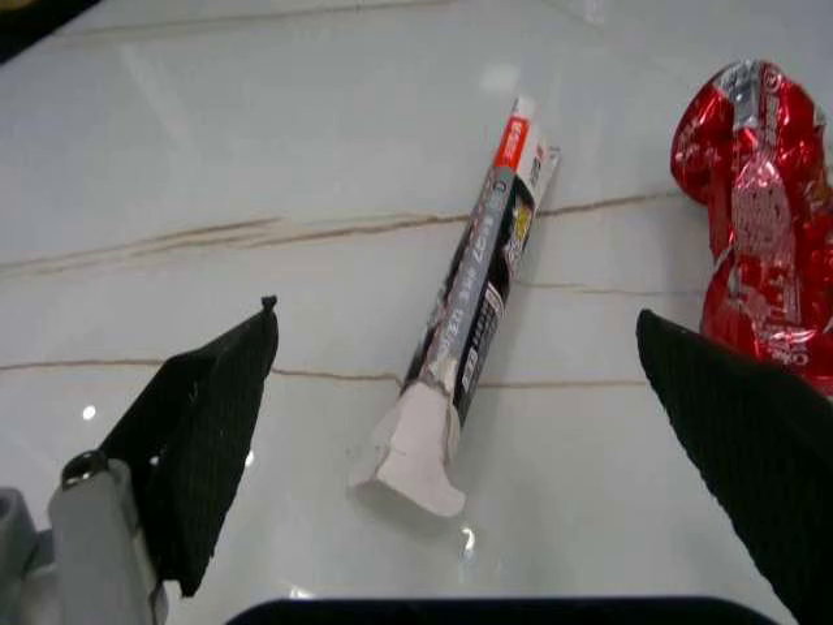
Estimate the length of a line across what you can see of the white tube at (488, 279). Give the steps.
Real size ≈ 18.7 cm
Opposite edges: (406, 500), (542, 137)
Size in pixels = √((542 - 406)² + (500 - 137)²) = 388 px
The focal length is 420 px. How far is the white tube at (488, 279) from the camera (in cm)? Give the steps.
Depth = focal length × real size / size in pixels = 420 × 18.7 / 388 = 20.2 cm
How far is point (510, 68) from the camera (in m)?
0.358
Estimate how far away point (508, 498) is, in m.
0.171
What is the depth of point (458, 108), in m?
0.335
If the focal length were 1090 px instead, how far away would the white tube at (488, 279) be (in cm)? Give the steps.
Depth = focal length × real size / size in pixels = 1090 × 18.7 / 388 = 52.5 cm
